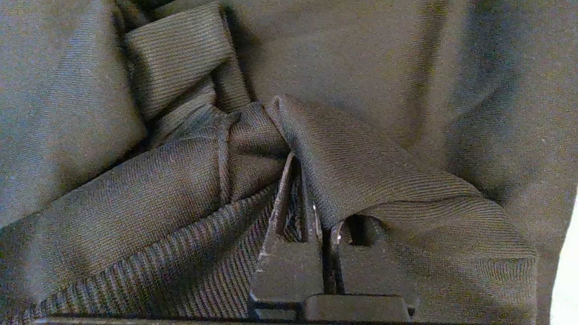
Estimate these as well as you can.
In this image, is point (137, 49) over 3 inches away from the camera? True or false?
true
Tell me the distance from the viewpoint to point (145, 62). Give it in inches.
It's 5.2 inches away.
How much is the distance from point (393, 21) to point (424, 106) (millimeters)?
Close to 42 millimeters.
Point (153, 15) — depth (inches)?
It's 5.6 inches away.
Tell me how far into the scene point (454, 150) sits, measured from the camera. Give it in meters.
It's 0.137 meters away.
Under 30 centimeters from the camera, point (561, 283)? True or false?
true
